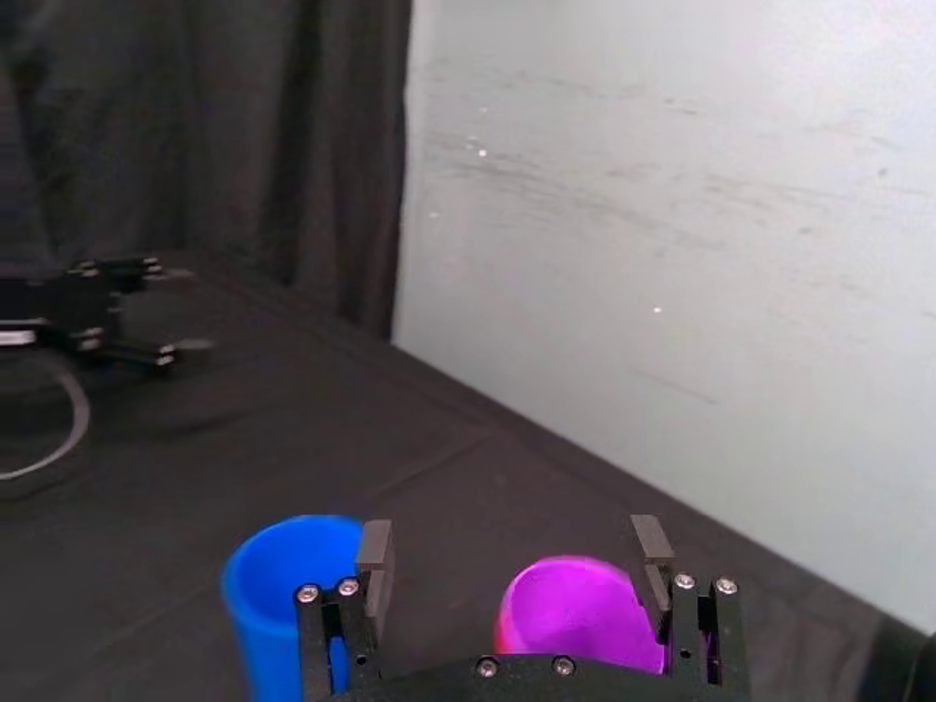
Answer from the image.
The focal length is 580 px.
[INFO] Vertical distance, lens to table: 27.2 centimetres
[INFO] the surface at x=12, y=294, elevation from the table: 11.5 centimetres
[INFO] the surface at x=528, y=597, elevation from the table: 8.1 centimetres
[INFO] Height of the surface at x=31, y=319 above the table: 10.7 centimetres
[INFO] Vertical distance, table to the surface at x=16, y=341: 9.4 centimetres
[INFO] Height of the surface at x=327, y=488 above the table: 0.0 centimetres
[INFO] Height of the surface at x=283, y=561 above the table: 6.3 centimetres
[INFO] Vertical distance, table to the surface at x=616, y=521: 0.0 centimetres
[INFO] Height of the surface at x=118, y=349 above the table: 9.2 centimetres
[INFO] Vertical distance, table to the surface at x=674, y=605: 17.1 centimetres
